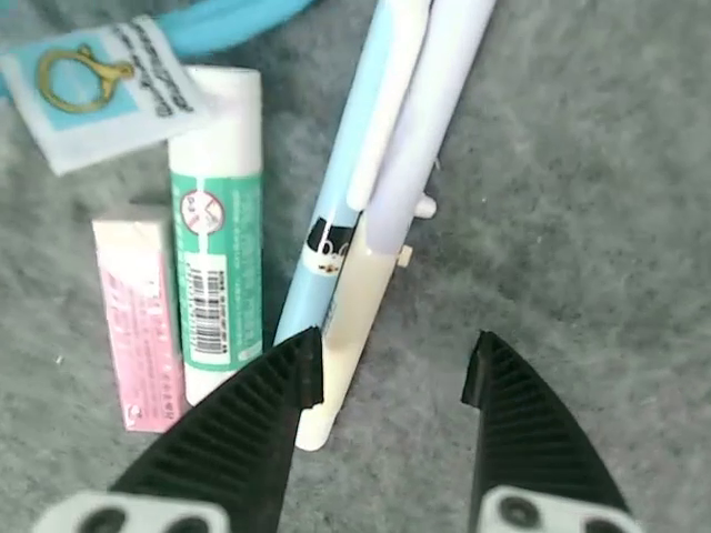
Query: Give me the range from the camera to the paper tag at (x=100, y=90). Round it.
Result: 4 inches
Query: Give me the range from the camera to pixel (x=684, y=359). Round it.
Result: 6 inches
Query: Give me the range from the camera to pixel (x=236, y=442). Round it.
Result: 4 inches
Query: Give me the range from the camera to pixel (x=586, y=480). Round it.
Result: 3 inches
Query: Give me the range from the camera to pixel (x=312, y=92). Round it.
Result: 5 inches
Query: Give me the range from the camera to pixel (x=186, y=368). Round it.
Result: 5 inches
